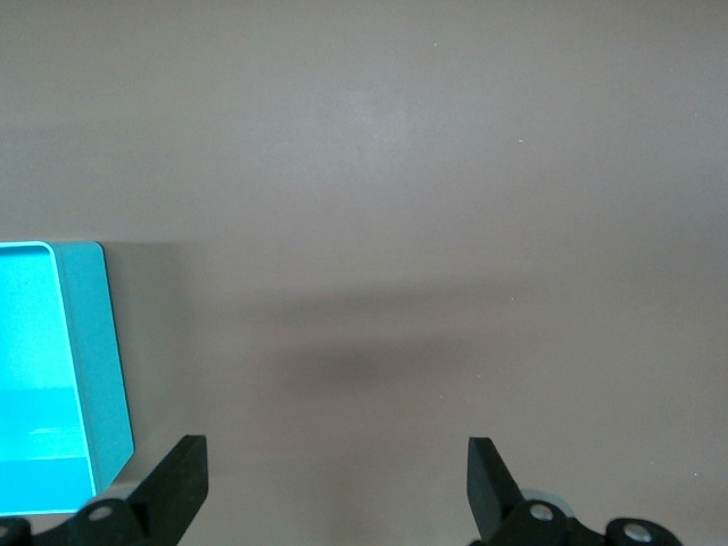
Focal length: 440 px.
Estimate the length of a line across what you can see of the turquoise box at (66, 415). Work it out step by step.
Actual size ~ 32.5 cm
Endpoints: (66, 242), (66, 511)
Size in pixels = 511 - 242 = 269 px
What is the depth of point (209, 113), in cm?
53.1
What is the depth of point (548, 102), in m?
0.527
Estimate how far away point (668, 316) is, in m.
0.576
